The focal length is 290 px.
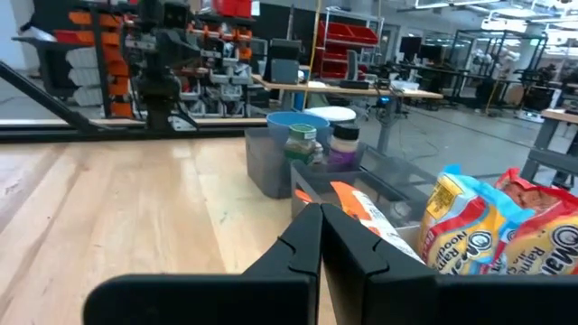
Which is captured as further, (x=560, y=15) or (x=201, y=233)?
(x=560, y=15)

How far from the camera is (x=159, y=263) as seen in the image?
1.039 ft

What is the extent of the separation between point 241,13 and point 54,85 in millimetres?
2624

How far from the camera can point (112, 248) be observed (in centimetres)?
33.0

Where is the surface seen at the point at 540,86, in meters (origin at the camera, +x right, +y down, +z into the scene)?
(4.533, -1.411, 5.232)

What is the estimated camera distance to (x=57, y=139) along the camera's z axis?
0.599 m

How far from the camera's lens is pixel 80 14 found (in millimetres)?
2123

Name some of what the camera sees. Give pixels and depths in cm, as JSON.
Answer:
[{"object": "noodle packs", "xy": [470, 229], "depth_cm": 24.6}]

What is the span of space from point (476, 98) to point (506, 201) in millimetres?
6687

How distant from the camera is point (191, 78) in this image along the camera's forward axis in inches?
87.02

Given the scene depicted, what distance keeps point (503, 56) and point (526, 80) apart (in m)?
0.613

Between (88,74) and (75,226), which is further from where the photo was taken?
(88,74)

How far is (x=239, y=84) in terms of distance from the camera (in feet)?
7.526

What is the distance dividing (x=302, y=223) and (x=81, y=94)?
9.634 ft

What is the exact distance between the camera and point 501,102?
5622 mm

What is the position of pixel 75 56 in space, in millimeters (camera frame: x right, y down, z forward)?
(-1687, -843, 2258)

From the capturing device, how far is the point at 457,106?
5901 millimetres

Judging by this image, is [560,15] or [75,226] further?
[560,15]
